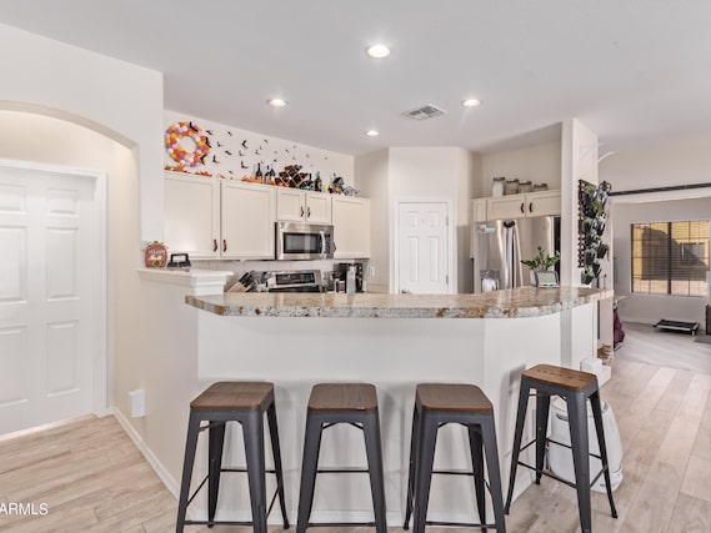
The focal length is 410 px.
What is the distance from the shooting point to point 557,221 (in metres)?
4.04

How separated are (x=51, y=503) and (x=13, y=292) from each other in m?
1.63

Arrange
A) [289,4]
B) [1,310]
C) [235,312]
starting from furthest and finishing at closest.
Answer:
[1,310] → [289,4] → [235,312]

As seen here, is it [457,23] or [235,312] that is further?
[457,23]

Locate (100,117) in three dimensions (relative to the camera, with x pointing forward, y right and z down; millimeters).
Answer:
(2557, -1578, -922)

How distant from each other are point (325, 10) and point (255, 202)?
2.09m

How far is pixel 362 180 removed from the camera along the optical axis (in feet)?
16.8

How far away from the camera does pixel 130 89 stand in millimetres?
2692

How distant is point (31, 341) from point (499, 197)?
4.61 meters

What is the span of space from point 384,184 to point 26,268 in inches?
136

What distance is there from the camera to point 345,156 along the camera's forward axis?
5138 mm

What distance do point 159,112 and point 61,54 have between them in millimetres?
581

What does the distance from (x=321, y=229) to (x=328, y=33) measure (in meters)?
2.29

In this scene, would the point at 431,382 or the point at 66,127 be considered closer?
the point at 431,382

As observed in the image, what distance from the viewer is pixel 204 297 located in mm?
1990

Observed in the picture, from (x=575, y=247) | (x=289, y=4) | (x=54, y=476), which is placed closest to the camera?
(x=289, y=4)

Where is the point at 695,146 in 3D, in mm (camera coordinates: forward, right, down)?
(4520, 3787, -1337)

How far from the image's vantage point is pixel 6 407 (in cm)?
305

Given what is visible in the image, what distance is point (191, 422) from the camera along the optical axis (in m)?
1.72

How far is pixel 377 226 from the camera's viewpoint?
4.93 m

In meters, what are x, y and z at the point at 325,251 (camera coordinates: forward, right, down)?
(4.43, -0.32, -0.16)

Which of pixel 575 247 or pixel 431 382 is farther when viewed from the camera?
pixel 575 247

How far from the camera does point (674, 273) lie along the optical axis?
23.5 ft
